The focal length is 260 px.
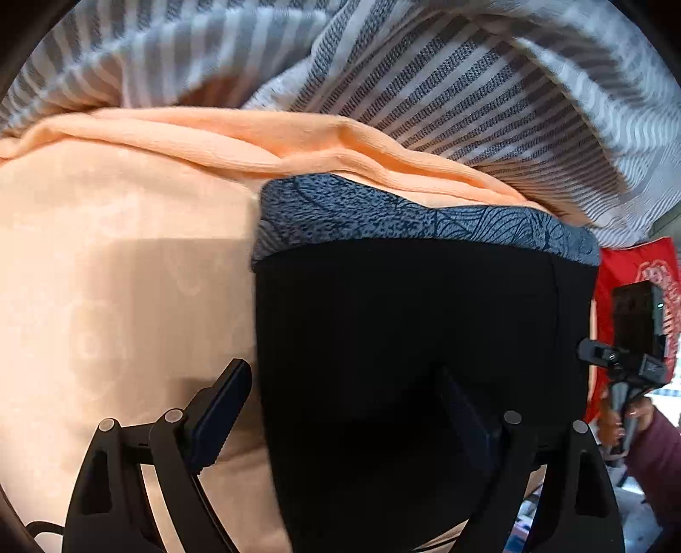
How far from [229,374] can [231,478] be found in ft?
0.273

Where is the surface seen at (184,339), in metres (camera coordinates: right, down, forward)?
(-0.081, 0.027, 0.118)

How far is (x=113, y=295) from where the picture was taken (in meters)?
0.099

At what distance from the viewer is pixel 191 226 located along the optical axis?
11.6 centimetres

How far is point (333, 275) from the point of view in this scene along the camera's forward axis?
0.116 meters

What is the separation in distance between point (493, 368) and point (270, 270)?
120 mm

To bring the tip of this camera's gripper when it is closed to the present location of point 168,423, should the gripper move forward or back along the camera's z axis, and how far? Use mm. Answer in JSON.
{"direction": "back", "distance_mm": 68}

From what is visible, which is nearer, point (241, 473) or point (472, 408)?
point (472, 408)

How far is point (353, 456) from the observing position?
0.344 ft

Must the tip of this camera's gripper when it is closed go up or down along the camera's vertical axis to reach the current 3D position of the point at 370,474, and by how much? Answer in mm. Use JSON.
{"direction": "down", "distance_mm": 56}

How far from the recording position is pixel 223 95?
0.099m

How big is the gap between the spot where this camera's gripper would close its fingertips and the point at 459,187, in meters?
0.155

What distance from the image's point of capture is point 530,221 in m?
0.129

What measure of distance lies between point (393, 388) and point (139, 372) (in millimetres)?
129

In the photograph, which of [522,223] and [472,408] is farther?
[522,223]

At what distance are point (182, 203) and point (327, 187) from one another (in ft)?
0.247

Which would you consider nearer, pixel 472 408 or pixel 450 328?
pixel 472 408

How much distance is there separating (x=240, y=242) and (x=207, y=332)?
2.00 inches

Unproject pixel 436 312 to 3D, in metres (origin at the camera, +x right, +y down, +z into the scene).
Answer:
(0.044, 0.011, 0.113)

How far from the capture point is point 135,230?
101 millimetres

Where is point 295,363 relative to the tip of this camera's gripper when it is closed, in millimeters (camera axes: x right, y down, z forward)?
(-19, 0, -16)

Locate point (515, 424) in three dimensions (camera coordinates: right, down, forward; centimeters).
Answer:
(5.6, 4.3, 6.0)

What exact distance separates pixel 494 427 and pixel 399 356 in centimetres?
5.3

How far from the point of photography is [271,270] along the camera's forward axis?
124 mm

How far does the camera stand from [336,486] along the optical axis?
0.104 meters
